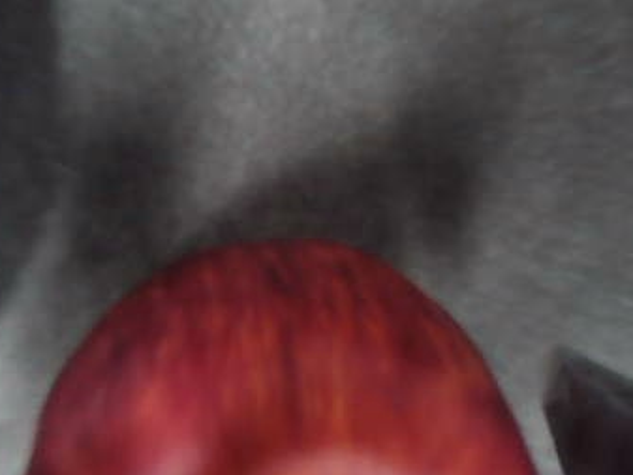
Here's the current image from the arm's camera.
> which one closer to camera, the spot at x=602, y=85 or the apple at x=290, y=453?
the apple at x=290, y=453
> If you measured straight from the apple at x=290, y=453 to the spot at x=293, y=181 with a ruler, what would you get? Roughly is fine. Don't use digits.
seven centimetres
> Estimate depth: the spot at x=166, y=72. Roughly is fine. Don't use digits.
fifteen centimetres
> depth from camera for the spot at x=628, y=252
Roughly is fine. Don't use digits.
sixteen centimetres
